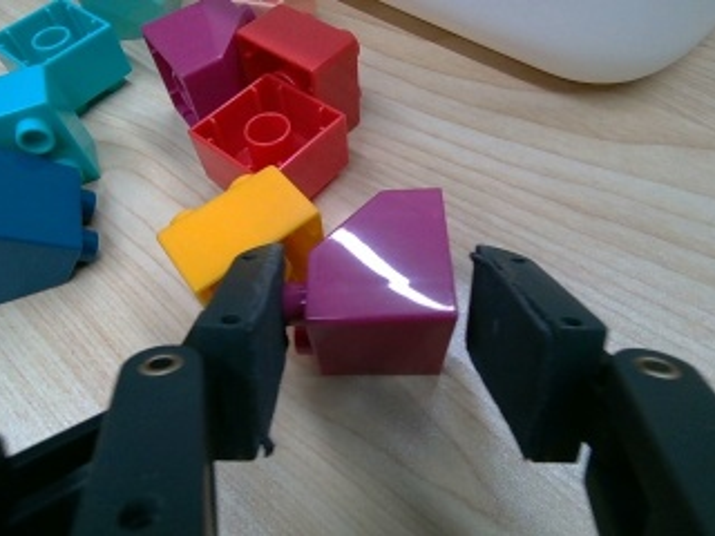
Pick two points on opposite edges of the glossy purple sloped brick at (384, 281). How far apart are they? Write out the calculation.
True size ≈ 2.6 cm
Edge pixels: (307, 281), (454, 281)
Size in the image = 454 − 307 = 147 px
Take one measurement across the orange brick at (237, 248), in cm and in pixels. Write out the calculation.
True size ≈ 2.8 cm
Edge pixels: (185, 281), (313, 203)
Size in the image = √((313 − 185)² + (281 − 203)²) = 150 px
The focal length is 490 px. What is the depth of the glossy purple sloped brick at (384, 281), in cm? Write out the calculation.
Distance = focal length × true size ÷ size in the image = 490 × 2.6 ÷ 147 = 8.7 cm
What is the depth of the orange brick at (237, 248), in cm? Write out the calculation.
Distance = focal length × true size ÷ size in the image = 490 × 2.8 ÷ 150 = 9.1 cm
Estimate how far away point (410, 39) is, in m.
0.18
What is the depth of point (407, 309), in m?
0.08
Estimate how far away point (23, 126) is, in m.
0.13
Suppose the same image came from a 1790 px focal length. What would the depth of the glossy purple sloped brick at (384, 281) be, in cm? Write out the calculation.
Distance = focal length × true size ÷ size in the image = 1790 × 2.6 ÷ 147 = 31.7 cm
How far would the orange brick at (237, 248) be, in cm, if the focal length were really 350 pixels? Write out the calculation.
Distance = focal length × true size ÷ size in the image = 350 × 2.8 ÷ 150 = 6.5 cm
